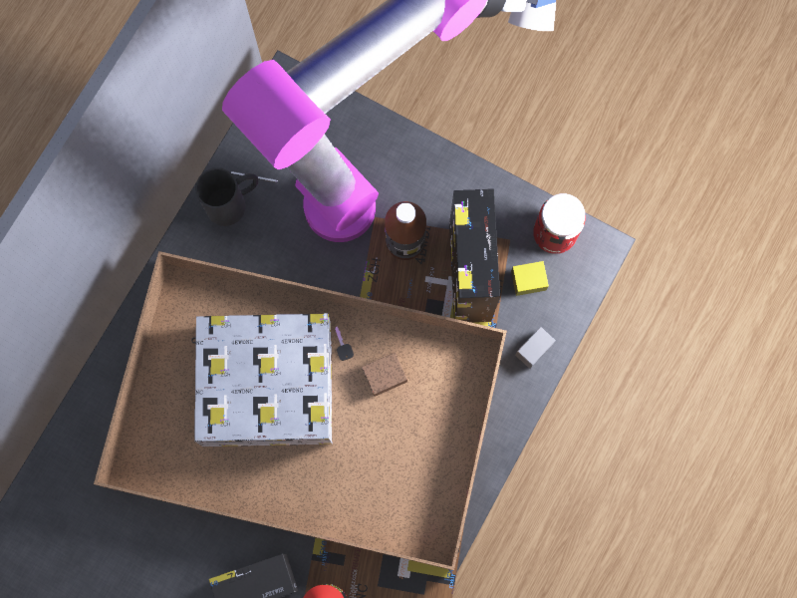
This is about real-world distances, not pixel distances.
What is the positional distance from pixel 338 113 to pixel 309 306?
356 millimetres

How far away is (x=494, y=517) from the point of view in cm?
289.4

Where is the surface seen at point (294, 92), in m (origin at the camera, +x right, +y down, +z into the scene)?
(-0.132, -0.262, 1.641)

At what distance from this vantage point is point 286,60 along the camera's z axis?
91.86 inches

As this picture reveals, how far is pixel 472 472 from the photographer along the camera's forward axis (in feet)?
6.904

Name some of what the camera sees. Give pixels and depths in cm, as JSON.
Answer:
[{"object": "jar", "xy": [559, 223], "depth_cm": 214.0}, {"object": "block", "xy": [535, 347], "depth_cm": 218.2}]

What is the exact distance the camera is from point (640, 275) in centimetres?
300.7

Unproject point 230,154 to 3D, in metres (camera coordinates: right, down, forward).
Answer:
(-0.298, -0.255, 2.297)

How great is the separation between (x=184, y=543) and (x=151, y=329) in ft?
1.210

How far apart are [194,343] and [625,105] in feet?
4.458

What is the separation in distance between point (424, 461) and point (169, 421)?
17.23 inches

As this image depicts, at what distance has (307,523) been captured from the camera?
215.9cm

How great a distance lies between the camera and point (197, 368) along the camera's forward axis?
6.962 feet

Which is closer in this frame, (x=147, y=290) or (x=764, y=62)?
(x=147, y=290)

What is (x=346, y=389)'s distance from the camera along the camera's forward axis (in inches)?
86.84

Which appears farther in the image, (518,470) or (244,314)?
(518,470)

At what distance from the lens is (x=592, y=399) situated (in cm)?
294.8

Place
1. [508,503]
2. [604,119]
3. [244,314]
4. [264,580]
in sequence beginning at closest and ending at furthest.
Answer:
[264,580] → [244,314] → [508,503] → [604,119]
